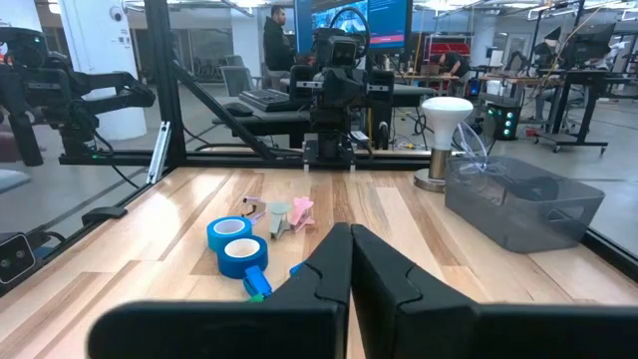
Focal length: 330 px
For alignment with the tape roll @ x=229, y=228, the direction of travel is left.
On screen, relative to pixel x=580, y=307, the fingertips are higher.
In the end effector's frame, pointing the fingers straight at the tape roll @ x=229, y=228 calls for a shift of 5.5 inches to the left and 6.8 inches down.
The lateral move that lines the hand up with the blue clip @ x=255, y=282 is 3.1 inches to the left.
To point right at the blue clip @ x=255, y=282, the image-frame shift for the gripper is down.
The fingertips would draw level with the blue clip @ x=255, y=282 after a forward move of 7.6 inches.
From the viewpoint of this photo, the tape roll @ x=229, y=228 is 18.3 inches away.
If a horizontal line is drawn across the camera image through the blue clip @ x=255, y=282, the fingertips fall above it.
